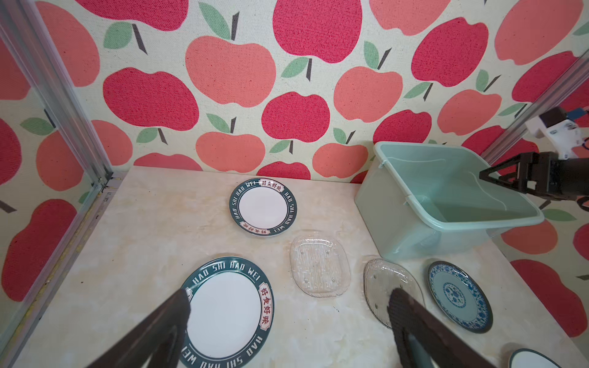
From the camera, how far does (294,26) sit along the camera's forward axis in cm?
41.5

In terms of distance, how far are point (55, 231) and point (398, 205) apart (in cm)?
74.2

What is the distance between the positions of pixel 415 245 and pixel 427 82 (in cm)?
39.4

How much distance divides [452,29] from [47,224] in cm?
95.0

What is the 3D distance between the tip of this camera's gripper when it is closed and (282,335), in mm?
364

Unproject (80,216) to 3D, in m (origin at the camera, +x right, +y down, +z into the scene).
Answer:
(-0.498, 0.082, 0.488)

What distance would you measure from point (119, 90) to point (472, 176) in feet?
3.100

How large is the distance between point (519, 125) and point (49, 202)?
124.8 cm

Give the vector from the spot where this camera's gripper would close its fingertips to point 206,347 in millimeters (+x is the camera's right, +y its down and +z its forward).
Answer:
(-141, 216, 255)

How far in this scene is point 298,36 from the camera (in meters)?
0.430

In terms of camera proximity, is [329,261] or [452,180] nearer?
[329,261]

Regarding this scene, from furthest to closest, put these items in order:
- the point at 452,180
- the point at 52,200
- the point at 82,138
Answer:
the point at 452,180 → the point at 82,138 → the point at 52,200

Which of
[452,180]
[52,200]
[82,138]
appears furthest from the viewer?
[452,180]

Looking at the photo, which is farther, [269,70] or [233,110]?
[233,110]

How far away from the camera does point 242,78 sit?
0.465 m

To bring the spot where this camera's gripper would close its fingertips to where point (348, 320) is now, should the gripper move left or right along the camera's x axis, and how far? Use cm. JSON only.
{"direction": "right", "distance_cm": 12.2}

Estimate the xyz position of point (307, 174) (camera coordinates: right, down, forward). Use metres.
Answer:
(0.058, -0.017, 0.690)

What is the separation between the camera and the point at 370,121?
1.946 feet

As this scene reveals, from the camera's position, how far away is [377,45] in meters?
0.464

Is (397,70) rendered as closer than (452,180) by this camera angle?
Yes

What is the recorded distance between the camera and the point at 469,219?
617 mm

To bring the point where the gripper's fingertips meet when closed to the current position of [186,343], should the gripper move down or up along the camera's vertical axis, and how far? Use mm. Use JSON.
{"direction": "down", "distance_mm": 202}

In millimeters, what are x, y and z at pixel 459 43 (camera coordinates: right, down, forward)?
(400, -301, 485)

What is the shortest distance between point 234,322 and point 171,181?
1.230 feet

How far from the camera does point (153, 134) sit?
0.519 meters

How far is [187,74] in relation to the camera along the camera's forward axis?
17.41 inches

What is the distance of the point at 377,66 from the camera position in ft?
1.622
